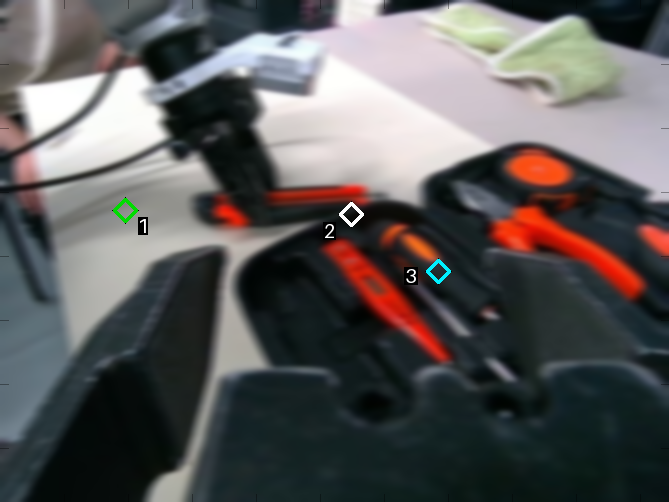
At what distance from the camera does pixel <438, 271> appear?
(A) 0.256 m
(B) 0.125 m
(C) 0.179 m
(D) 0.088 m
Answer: A
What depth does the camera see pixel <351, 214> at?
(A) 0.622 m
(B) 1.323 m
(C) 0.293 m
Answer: C
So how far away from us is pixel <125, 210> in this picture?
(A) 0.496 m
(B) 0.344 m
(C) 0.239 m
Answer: B
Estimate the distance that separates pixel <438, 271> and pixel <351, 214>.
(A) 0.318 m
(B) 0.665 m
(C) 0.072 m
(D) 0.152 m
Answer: C
